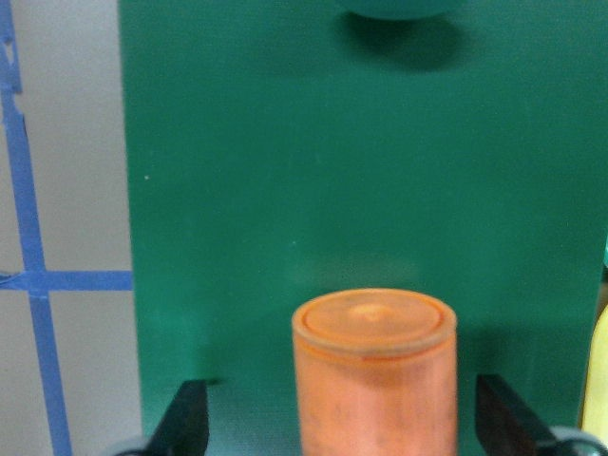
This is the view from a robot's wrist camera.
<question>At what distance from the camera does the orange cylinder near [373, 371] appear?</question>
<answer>~122 millimetres</answer>
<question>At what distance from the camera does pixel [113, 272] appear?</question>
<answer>~215 millimetres</answer>
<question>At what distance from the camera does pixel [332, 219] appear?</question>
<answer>~136 millimetres</answer>
